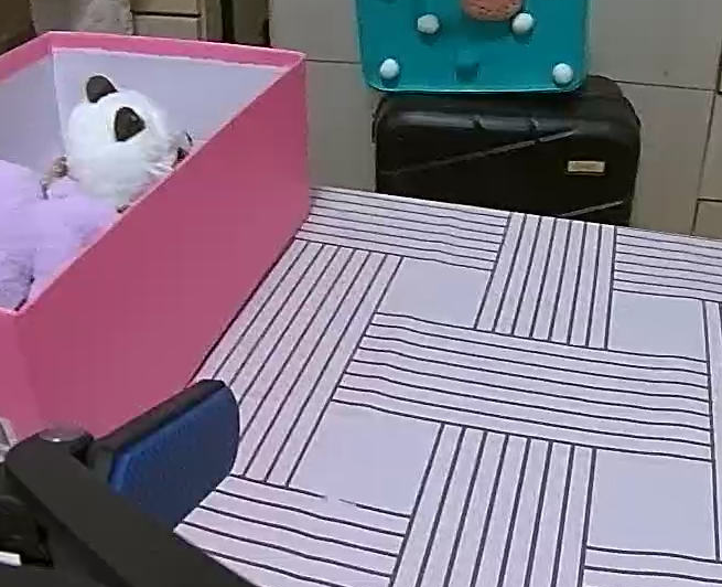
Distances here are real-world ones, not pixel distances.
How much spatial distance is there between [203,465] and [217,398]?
0.011m

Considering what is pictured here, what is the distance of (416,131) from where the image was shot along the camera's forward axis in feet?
3.434

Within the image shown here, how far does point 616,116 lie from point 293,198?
0.666 meters

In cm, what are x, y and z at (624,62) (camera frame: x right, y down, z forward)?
(39.4, -34.7, 115.9)

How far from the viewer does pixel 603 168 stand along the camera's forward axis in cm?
102.8

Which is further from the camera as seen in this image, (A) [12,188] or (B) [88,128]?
(B) [88,128]

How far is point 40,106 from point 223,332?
241 millimetres

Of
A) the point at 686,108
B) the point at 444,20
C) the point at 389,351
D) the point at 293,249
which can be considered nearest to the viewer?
the point at 389,351

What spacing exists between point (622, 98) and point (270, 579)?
943mm

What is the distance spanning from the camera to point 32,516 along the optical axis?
81 mm

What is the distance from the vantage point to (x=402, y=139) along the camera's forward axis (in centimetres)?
105.5

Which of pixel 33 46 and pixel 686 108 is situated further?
pixel 686 108

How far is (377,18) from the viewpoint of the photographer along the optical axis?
102.0cm

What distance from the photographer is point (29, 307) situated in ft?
0.881

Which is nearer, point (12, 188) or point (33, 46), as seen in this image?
point (12, 188)

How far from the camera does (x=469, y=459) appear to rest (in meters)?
0.362

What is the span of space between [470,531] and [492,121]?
781mm

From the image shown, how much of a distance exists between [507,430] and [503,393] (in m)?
0.026

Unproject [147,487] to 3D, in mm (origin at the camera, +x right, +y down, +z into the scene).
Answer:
(-29, 26, 107)

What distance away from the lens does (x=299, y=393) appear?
0.400 m

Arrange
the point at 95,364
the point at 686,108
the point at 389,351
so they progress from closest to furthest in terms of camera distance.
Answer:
the point at 95,364
the point at 389,351
the point at 686,108

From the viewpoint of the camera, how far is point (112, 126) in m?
0.428

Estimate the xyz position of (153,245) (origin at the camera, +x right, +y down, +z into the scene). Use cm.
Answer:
(-8.9, -1.9, 34.6)
